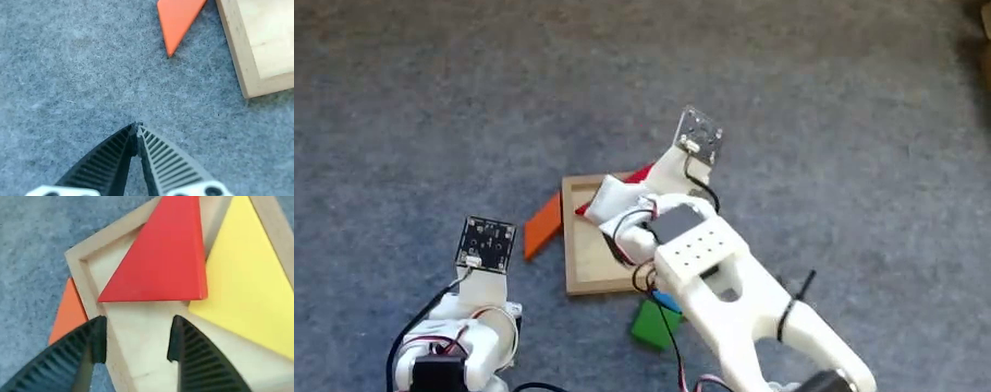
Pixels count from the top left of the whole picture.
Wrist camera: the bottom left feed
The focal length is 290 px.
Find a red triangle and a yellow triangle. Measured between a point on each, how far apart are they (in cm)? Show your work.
Red triangle: pixel (162, 256), depth: about 15.1 cm
Yellow triangle: pixel (253, 289), depth: about 14.2 cm
Gap across the image: about 4.6 cm
Depth gap = 15.1 - 14.2 = 0.9 cm
Straight-line distance = sqrt(gap across the image^2 + depth gap^2) = sqrt(4.6^2 + 0.9^2) = 4.7 cm
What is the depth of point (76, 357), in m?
0.10
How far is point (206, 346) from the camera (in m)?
0.11
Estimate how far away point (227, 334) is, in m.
0.15
